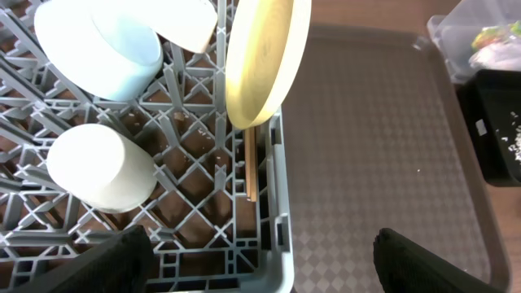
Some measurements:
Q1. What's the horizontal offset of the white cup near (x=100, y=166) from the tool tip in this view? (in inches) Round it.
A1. Around 5 inches left.

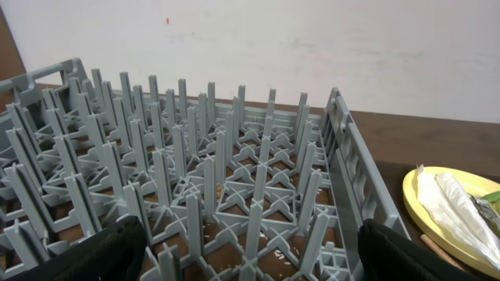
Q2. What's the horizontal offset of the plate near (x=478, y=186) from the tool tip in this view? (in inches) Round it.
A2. Around 13 inches right.

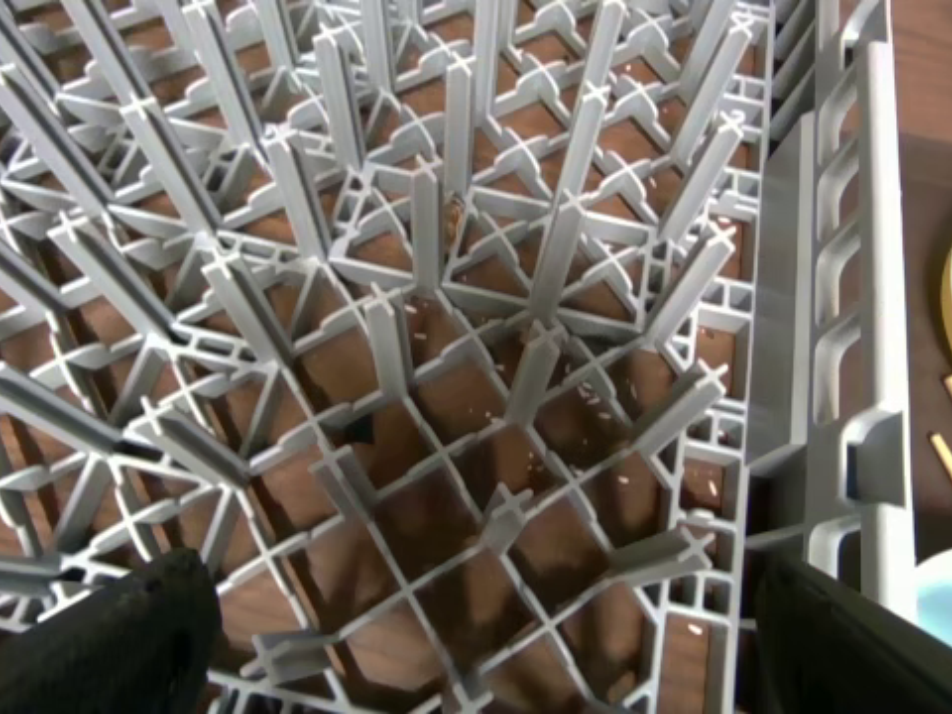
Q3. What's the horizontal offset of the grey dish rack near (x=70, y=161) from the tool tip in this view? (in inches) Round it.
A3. Around 7 inches left.

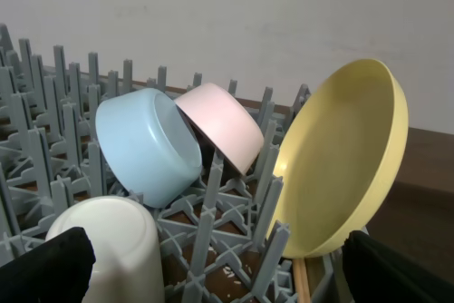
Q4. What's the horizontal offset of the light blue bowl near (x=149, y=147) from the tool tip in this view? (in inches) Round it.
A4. Around 2 inches left.

